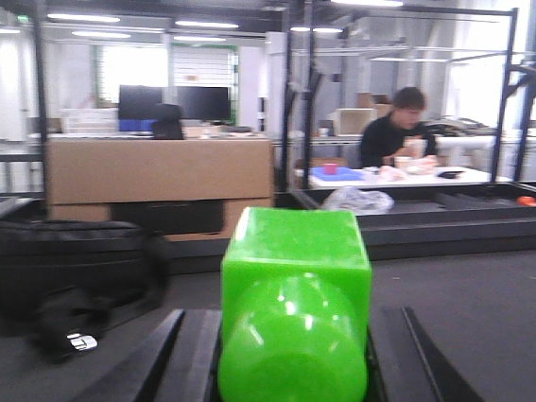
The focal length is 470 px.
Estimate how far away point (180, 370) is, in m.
0.09
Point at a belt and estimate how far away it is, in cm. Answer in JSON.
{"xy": [503, 311], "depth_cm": 83.5}
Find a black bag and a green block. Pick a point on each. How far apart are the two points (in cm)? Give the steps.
Black bag: at (74, 274), depth ≈ 77.3 cm
Green block: at (295, 311), depth ≈ 8.8 cm
Gap in the image plane ≈ 35.8 cm
Depth gap = 77.3 - 8.8 = 68.5 cm
Total distance = sqrt(gap in the image plane^2 + depth gap^2) = sqrt(35.8^2 + 68.5^2) = 77.3 cm
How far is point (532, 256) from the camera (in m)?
1.11
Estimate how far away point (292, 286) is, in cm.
9.3
